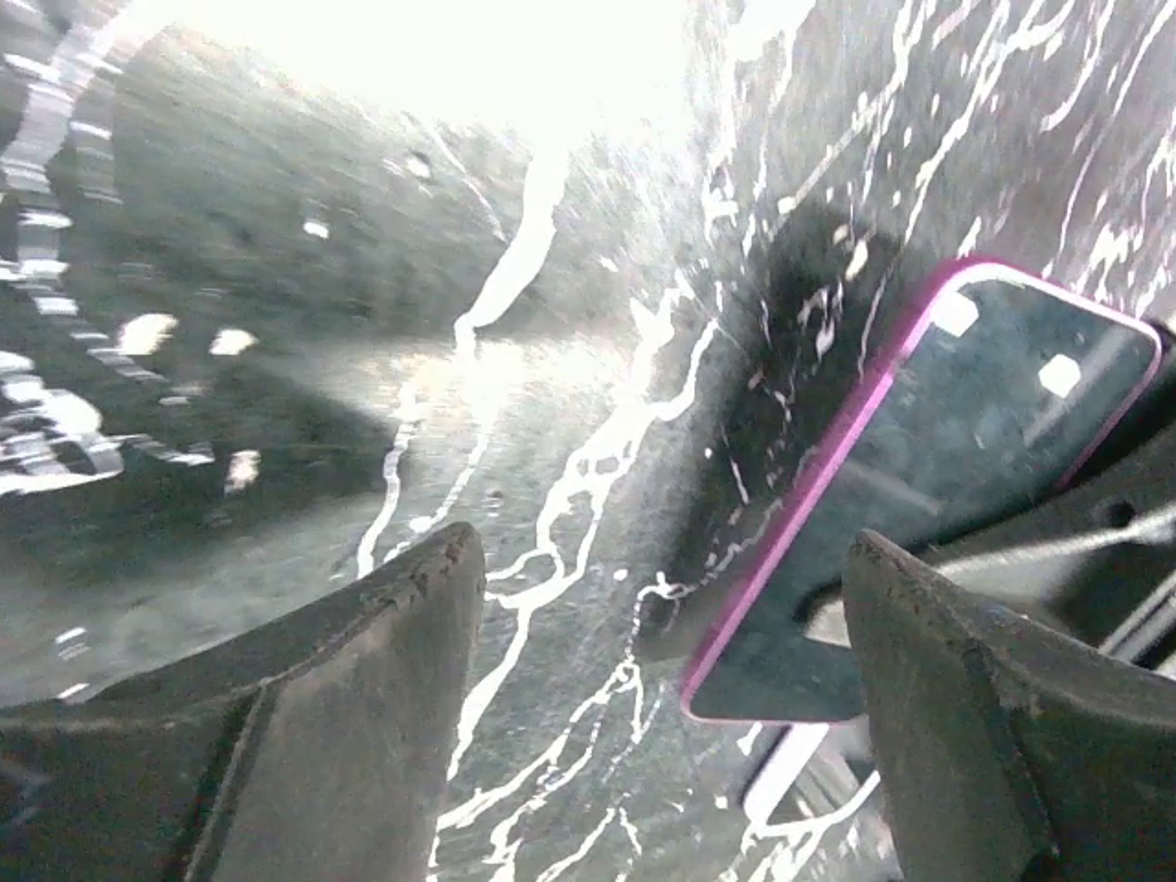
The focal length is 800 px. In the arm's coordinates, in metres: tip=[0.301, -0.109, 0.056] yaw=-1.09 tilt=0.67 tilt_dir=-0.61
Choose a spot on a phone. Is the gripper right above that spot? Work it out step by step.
Phone: at (1009, 375)
Going straight down, the gripper lands at: (561, 450)
Offset right in the image ≈ 0.090 m
Offset up in the image ≈ 0.012 m
Image right, in the arm's axes = (cos(yaw), sin(yaw)) = (cos(-1.09), sin(-1.09)) = (0.462, -0.887)
Image up, in the arm's axes = (-sin(yaw), cos(yaw)) = (0.887, 0.462)
Move = offset right × image right + offset up × image up = 0.090 × (0.462, -0.887) + 0.012 × (0.887, 0.462) = (0.052, -0.074) m
Target = tip + move = (0.301, -0.109) + (0.052, -0.074) = (0.353, -0.183) m
Length of the move = √(0.052² + (-0.074)²) = 0.090 m
Lined up (within 0.02 m)? 0.090 ≥ 0.02, so no
